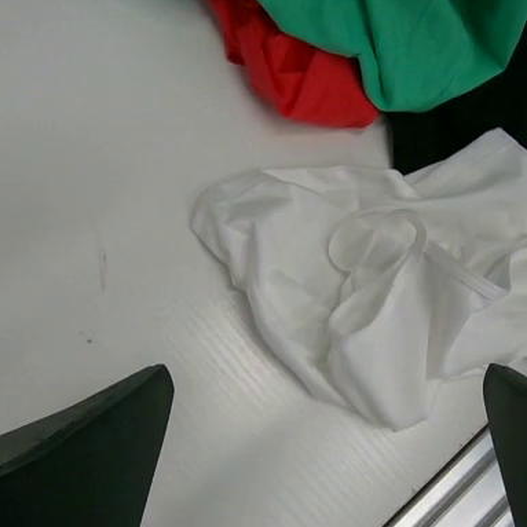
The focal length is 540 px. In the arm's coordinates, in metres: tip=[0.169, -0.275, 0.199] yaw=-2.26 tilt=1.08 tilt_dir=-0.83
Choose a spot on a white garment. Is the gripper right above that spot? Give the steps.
White garment: at (388, 285)
Spot straight below the gripper: (254, 396)
Error right in the picture ≈ 0.073 m
Error up in the picture ≈ 0.064 m
Picture right, in the arm's axes = (cos(yaw), sin(yaw)) = (cos(-2.26), sin(-2.26)) = (-0.636, -0.772)
Picture up, in the arm's axes = (-sin(yaw), cos(yaw)) = (0.772, -0.636)
Move = error right · picture right + error up · picture up = 0.073 · (-0.636, -0.772) + 0.064 · (0.772, -0.636) = (0.003, -0.097) m
New position = tip + move = (0.169, -0.275) + (0.003, -0.097) = (0.172, -0.372) m
Distance to move = √(0.003² + (-0.097)²) = 0.097 m
Lined up (within 0.02 m)? 0.097 ≥ 0.02, so no
